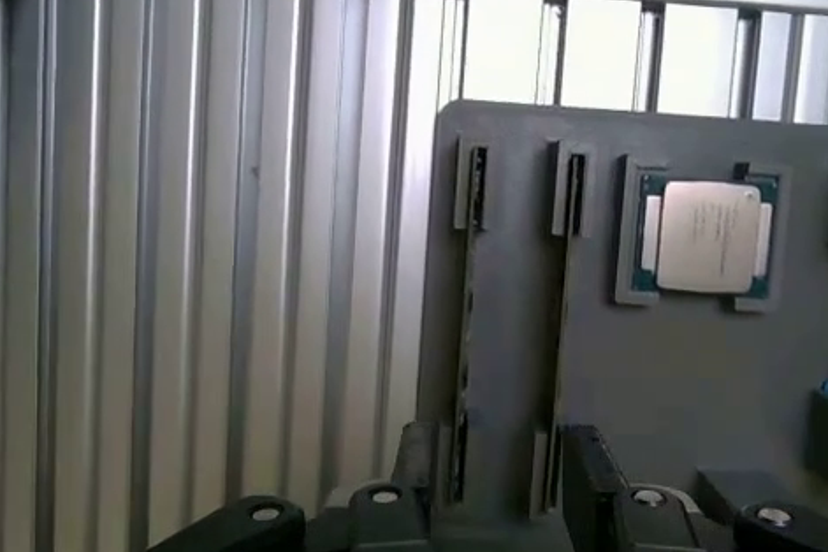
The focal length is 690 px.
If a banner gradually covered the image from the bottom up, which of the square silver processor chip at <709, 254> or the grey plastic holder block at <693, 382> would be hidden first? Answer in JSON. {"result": "the grey plastic holder block"}
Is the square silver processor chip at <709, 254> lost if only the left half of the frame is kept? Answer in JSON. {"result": "yes"}
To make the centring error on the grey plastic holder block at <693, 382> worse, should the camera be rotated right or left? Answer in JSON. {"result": "left"}
